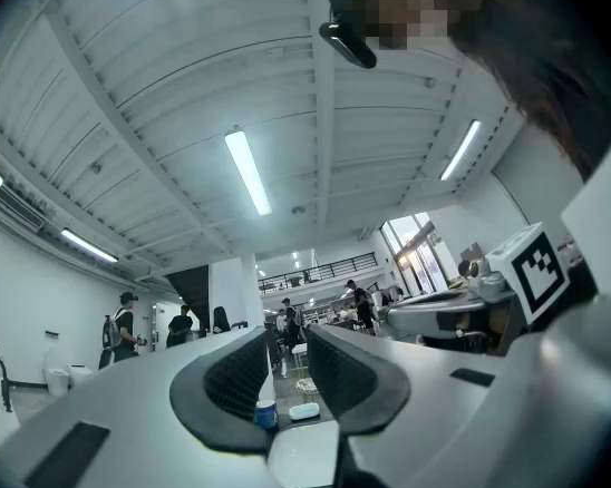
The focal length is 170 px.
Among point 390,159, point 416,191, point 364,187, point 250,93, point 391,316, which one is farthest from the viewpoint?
point 416,191

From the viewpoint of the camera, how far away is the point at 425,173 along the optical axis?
262.6 centimetres

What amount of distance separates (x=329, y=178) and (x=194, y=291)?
3.80 m

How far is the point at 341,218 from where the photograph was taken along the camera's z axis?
3.34 metres

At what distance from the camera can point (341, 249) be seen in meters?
5.19

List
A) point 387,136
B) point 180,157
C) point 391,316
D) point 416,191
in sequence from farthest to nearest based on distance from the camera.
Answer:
point 416,191
point 387,136
point 180,157
point 391,316

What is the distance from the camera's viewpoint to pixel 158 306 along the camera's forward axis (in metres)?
3.24

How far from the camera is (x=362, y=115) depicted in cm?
159.7

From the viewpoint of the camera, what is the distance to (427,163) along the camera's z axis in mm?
2435

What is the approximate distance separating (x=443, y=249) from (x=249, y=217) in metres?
5.66

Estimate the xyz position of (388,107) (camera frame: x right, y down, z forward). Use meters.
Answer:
(0.987, -1.562, 1.544)

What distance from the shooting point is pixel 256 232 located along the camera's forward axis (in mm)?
3074

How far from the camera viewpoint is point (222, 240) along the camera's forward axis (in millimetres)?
2788

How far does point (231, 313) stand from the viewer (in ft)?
9.29

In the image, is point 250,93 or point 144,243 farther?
point 144,243

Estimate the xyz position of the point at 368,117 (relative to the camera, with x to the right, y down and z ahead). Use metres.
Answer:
(0.749, -1.444, 1.630)

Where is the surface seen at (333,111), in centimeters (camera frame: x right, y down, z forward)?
(30.0, -127.5, 138.7)

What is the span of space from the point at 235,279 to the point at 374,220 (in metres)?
3.07

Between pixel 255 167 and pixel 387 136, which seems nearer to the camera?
pixel 255 167

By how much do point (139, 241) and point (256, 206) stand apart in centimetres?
243.0

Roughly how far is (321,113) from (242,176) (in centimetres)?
101.2

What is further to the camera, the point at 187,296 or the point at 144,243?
the point at 187,296

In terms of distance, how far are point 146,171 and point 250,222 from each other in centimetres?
173.1
